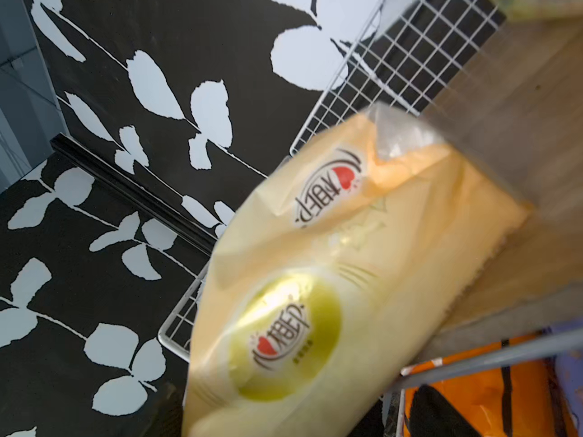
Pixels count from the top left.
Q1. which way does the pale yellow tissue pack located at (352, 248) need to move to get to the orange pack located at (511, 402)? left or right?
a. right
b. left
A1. a.

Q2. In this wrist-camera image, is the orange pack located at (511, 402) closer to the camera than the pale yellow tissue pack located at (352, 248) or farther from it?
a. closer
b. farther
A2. b.

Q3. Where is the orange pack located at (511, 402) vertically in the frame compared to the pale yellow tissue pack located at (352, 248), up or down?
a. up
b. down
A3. b.

